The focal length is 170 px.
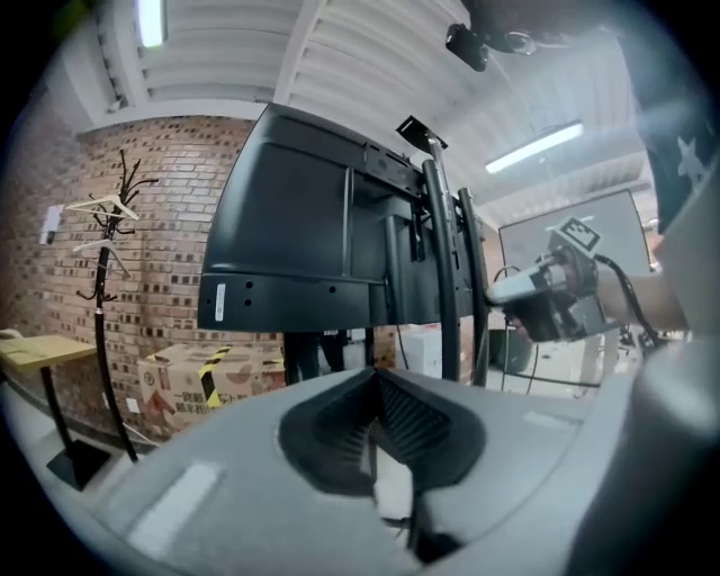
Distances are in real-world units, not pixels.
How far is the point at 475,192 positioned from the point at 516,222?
151.4 centimetres

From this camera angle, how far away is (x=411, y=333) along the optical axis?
3.323 feet

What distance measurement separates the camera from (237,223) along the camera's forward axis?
0.848ft

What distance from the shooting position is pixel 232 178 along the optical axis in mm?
260

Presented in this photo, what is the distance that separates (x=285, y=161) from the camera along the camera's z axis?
0.319m

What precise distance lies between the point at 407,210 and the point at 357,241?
8.69 inches

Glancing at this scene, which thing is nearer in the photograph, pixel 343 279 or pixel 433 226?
pixel 343 279

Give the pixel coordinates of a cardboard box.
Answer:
(215,377)

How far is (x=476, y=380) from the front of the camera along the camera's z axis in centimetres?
44.9

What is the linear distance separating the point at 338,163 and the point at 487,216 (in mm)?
3299

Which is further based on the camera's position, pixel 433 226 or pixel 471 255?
pixel 471 255

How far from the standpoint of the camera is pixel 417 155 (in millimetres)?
1525

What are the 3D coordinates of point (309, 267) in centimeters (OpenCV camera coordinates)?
(-10.4, -3.6, 31.2)

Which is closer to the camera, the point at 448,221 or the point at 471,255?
the point at 448,221

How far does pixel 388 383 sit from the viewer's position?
9.3cm

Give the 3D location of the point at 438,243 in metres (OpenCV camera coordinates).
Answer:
(0.186, -0.108, 0.405)

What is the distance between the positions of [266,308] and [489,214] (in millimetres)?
3538

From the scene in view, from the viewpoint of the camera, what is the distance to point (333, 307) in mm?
310
